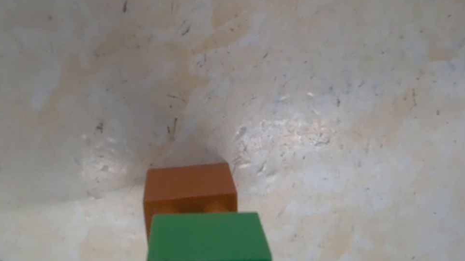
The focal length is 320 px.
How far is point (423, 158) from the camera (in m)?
0.129
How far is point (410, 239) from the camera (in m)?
0.142
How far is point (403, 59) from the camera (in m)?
0.115
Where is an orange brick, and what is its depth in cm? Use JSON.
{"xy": [181, 189], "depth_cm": 10.8}
